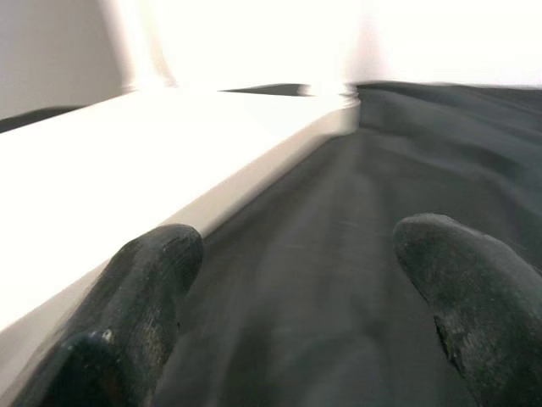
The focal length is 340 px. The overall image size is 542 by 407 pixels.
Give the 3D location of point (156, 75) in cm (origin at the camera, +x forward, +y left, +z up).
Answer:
(56.6, 18.9, 20.5)

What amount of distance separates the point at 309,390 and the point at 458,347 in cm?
9.7

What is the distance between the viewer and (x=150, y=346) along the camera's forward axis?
0.067 m

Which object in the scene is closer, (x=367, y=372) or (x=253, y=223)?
(x=367, y=372)

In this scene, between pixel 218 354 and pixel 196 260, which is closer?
pixel 196 260

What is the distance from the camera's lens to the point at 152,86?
0.576 m

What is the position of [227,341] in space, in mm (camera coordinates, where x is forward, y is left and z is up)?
(178, 23, -74)

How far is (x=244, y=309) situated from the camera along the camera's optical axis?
0.197 meters

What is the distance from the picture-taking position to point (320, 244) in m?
0.240

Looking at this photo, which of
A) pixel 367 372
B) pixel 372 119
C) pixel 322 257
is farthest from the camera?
pixel 372 119

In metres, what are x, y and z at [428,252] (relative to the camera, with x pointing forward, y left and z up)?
(0.087, -0.040, -0.013)

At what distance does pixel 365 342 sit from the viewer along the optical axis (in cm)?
17.0

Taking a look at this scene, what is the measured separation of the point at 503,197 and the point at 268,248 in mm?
194

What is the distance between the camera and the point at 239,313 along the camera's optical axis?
19.4cm

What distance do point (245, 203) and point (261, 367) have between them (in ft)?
0.489

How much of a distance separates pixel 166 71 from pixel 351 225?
44.2 centimetres

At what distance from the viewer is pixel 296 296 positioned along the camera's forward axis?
0.662ft

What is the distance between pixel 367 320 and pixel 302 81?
383mm

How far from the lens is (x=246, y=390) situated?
6.07 inches

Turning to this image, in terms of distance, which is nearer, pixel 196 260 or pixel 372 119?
pixel 196 260

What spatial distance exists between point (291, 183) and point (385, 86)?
24.7 centimetres

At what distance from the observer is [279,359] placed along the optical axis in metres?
0.166

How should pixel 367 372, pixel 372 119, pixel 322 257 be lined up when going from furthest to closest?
pixel 372 119 > pixel 322 257 > pixel 367 372
